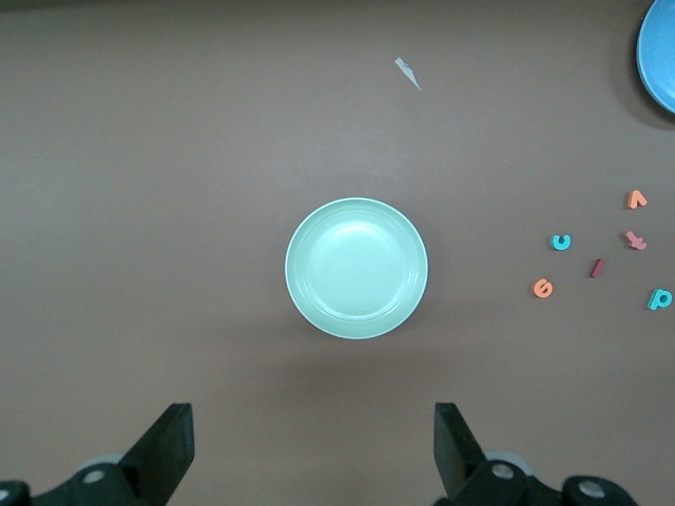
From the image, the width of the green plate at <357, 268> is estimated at 0.19 metres.
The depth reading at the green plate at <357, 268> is 0.58 metres.
